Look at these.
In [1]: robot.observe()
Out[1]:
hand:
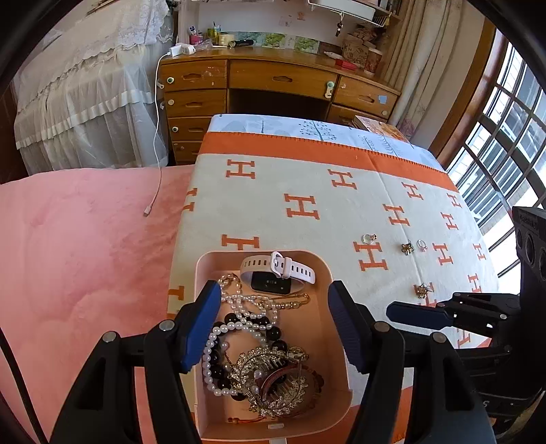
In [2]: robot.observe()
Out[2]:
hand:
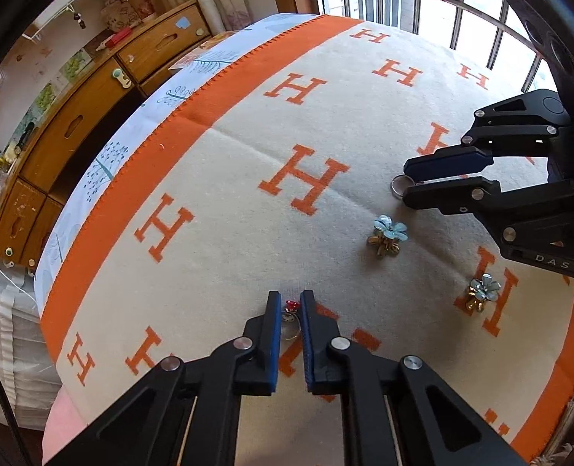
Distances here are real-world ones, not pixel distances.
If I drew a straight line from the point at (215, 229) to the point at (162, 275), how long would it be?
Roughly 2.1 inches
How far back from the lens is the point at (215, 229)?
Roughly 6.1 inches
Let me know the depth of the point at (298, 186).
Roughly 6.1 inches
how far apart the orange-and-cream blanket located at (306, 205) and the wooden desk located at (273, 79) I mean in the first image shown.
Roughly 31.8 inches
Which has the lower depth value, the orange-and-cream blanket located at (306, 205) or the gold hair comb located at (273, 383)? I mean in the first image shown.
The gold hair comb
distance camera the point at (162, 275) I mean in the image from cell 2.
Roughly 6.0 inches
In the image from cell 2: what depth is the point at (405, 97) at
Roughly 6.7 inches
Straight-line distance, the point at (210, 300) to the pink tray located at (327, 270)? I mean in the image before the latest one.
Roughly 5.1 inches
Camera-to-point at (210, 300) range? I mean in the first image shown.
Roughly 4.0 inches
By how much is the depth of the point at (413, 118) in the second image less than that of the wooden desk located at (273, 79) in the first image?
24.1 inches
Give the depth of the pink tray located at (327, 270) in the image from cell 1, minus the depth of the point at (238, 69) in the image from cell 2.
-1.2 inches
